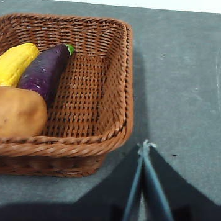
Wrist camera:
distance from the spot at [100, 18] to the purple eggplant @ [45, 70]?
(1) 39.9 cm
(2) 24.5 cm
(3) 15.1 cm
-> 3
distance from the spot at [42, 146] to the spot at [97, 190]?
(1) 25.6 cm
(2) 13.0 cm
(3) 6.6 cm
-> 2
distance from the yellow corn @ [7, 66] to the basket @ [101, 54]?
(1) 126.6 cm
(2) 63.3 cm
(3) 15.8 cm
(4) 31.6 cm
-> 3
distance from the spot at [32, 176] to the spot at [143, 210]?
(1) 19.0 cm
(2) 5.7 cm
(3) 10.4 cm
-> 3
